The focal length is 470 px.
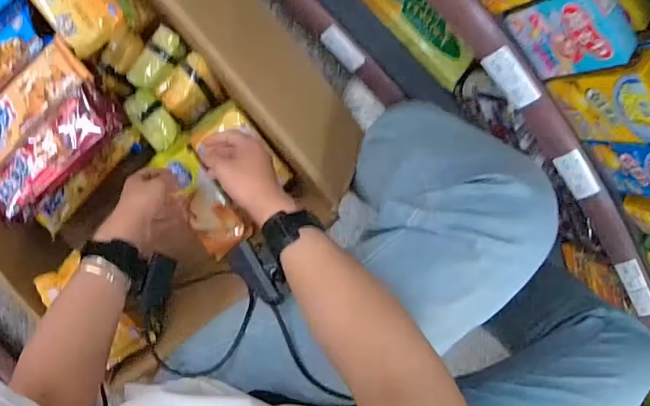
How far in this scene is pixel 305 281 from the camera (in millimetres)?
404

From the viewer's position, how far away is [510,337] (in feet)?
2.13

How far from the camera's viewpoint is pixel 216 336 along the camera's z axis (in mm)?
485

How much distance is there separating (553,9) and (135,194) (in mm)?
487

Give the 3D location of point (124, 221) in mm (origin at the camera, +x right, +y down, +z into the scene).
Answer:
(-209, 24, 467)

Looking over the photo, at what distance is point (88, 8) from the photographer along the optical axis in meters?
0.51

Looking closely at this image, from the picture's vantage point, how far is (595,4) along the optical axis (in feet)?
1.16

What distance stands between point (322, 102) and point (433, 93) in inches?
8.64

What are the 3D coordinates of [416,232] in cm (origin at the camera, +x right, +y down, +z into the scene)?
(8.2, 2.7, 42.0)

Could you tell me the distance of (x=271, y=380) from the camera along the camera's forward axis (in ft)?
1.48

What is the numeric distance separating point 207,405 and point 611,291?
784mm

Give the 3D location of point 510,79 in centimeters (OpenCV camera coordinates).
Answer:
(22.3, -13.4, 51.2)

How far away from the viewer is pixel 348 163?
2.188 feet

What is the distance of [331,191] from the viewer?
605mm

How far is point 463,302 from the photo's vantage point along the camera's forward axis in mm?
412

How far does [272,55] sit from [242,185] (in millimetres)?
199
